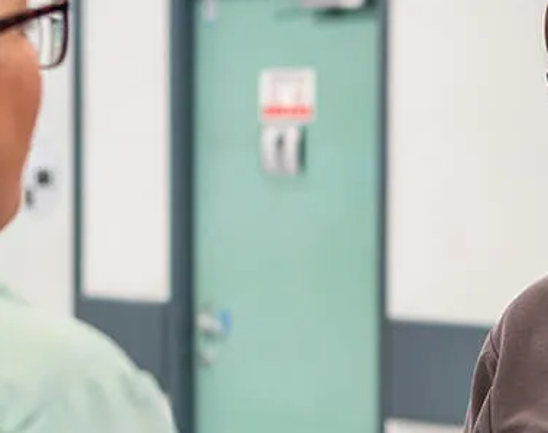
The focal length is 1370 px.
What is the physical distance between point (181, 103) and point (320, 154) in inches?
24.7

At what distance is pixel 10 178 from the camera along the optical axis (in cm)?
92

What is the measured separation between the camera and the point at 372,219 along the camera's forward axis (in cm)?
455

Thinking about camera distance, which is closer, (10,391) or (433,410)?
(10,391)

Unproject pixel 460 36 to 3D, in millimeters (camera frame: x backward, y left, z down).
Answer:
(-4264, -579, -556)

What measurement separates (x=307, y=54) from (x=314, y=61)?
0.15 feet

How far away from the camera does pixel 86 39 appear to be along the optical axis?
531 centimetres

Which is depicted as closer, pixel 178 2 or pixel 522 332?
pixel 522 332

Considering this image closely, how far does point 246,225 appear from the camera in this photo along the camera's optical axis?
16.0 ft

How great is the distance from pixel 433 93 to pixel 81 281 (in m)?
1.75

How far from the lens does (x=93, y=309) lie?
531 cm

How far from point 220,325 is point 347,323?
1.87 feet

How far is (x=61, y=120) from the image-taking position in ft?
17.9

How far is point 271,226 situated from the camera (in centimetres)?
481

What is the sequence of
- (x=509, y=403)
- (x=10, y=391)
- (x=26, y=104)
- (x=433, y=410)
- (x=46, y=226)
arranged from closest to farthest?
(x=10, y=391), (x=26, y=104), (x=509, y=403), (x=433, y=410), (x=46, y=226)

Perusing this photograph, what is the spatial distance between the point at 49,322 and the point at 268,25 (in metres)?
4.09

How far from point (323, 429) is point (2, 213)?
3819 millimetres

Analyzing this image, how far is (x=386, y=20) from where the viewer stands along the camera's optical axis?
442cm

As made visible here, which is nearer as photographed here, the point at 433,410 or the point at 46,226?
the point at 433,410

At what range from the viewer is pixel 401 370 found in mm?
4360

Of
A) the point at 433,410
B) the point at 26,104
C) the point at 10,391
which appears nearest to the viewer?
the point at 10,391

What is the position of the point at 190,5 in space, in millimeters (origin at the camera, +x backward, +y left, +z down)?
(-5055, 302, -765)

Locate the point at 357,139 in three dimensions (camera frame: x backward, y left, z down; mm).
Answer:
(-4582, -280, -255)
